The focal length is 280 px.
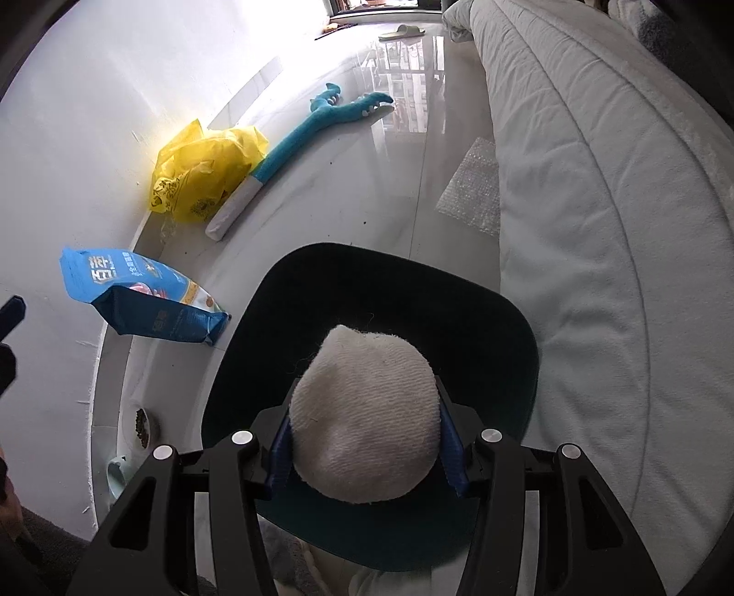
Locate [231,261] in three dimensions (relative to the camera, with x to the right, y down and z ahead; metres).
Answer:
(-0.309, -0.108, 0.585)

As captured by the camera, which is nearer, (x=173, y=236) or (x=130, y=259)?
(x=130, y=259)

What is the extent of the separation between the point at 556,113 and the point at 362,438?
0.255 metres

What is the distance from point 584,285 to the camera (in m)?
0.119

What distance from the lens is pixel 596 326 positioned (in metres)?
0.106

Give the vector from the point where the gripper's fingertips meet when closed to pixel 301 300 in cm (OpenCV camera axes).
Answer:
(-5.8, -4.3, 11.0)

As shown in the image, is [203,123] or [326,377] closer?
[326,377]

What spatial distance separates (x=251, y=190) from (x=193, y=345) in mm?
395

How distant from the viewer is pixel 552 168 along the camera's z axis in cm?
15.4

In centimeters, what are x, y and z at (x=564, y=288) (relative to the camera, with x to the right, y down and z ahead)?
(11.8, -1.2, 13.9)

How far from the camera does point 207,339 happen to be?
51.4cm

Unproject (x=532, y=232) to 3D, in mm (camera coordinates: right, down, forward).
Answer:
(134, -62, 194)

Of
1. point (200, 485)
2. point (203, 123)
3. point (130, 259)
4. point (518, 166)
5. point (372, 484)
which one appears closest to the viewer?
point (200, 485)

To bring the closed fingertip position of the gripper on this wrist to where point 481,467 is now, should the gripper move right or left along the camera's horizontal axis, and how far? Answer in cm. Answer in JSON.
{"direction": "right", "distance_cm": 3.2}

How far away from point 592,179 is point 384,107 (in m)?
0.776

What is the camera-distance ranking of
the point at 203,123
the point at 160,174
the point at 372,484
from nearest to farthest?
the point at 372,484 < the point at 160,174 < the point at 203,123

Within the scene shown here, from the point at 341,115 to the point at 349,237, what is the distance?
1.350 ft

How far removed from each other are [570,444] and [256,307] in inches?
8.57

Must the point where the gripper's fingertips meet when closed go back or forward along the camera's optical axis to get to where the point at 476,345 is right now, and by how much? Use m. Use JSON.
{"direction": "forward", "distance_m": 0.058}

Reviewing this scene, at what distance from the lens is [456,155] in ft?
1.883

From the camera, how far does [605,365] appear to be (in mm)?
94

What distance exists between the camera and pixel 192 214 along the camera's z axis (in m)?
0.582

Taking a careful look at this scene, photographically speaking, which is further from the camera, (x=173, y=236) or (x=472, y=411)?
(x=173, y=236)

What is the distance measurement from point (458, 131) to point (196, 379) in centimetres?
86.5

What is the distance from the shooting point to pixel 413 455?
3.49 inches

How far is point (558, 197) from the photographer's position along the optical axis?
0.149 metres

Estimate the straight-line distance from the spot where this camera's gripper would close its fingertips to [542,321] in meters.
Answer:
0.126
